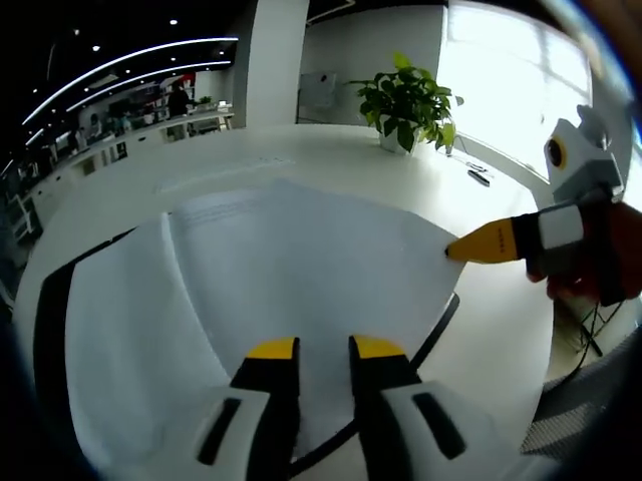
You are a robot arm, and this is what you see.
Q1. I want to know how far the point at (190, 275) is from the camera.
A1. 0.156 metres

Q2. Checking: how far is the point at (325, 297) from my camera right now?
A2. 0.159 metres

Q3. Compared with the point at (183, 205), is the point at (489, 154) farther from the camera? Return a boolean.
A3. true

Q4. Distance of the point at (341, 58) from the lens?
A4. 2.209 metres

